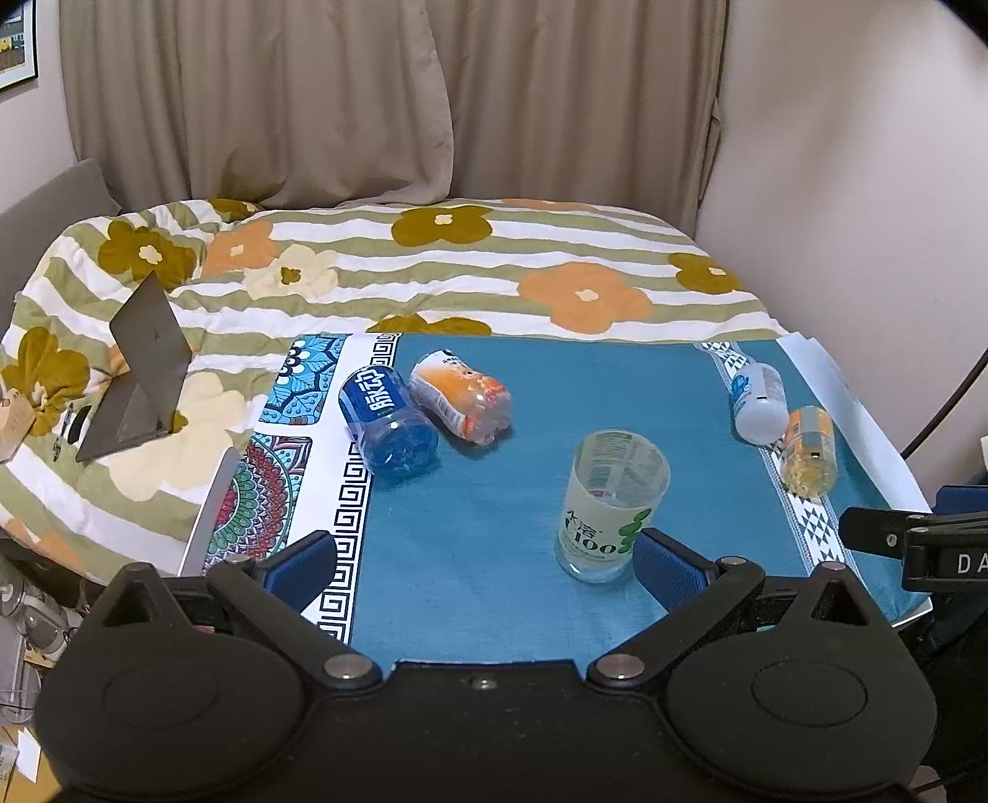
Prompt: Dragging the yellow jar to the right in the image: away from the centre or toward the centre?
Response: away from the centre

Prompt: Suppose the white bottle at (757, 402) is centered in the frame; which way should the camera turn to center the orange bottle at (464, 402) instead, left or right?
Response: left

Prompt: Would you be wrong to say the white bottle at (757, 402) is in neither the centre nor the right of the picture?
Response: yes

